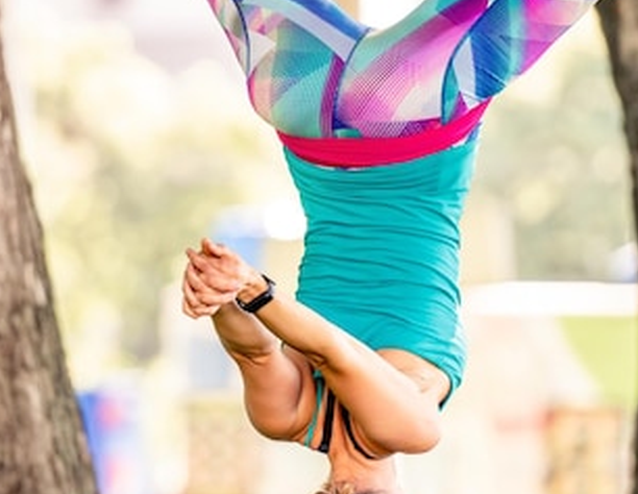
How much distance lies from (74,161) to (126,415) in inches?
1329

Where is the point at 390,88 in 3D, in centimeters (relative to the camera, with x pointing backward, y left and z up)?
(-1014, -17, 37)

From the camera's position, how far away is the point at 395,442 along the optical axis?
1000 centimetres

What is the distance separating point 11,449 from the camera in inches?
505

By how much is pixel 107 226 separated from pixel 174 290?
853 inches

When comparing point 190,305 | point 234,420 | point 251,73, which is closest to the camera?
point 190,305

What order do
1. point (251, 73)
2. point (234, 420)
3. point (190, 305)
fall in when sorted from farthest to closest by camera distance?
1. point (234, 420)
2. point (251, 73)
3. point (190, 305)

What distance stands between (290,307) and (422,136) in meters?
1.08

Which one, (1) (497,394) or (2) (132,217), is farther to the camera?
(2) (132,217)

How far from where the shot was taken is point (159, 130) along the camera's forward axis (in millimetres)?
68997

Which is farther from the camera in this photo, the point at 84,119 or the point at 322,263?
the point at 84,119

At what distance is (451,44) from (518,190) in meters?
59.6

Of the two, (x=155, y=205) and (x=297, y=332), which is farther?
(x=155, y=205)

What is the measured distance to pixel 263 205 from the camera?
65.2m

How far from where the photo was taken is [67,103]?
68.5 metres

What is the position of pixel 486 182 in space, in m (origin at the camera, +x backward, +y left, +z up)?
(-70.59, -2.75, 1.06)

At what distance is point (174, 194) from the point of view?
69.1m

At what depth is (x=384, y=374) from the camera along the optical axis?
9795 mm

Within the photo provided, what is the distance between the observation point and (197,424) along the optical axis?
32253 millimetres

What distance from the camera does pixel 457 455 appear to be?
33.1 metres

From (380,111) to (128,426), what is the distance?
24.1m

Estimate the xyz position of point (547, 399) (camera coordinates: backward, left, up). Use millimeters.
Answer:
(-36467, -1930, -1286)

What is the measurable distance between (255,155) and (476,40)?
5717cm
